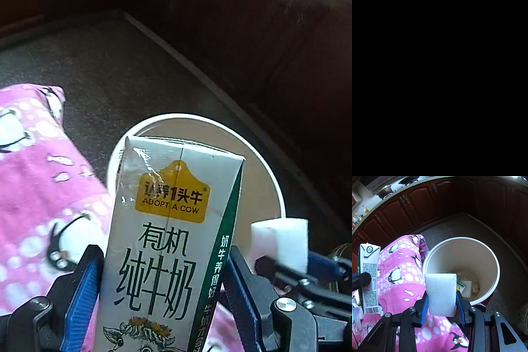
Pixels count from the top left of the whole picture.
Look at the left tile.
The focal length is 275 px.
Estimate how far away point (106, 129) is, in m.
0.941
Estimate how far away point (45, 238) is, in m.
0.199
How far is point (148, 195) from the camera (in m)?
0.102
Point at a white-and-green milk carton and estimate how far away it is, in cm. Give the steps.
Location: (166, 270)
Edges: (105, 260), (220, 278)
Span in pixels = sqrt((220 - 105)^2 + (278 - 260)^2) = 116 px
Actual span: about 4.6 cm
Distance = focal length * actual span / span in pixels = 275 * 4.6 / 116 = 10.9 cm
